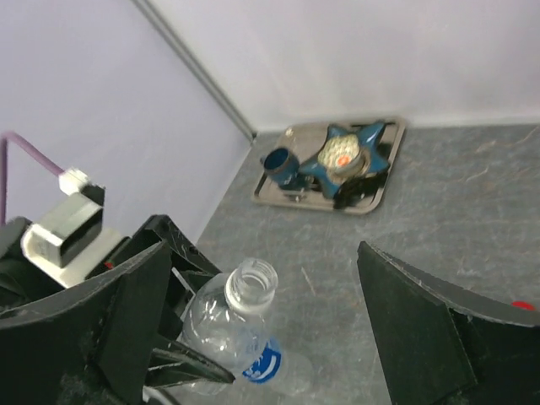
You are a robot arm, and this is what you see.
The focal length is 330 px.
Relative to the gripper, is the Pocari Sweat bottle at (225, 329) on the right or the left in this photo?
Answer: left
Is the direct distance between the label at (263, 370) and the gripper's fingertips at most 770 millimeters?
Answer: yes
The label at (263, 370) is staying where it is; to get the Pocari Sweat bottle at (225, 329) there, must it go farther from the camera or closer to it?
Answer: farther
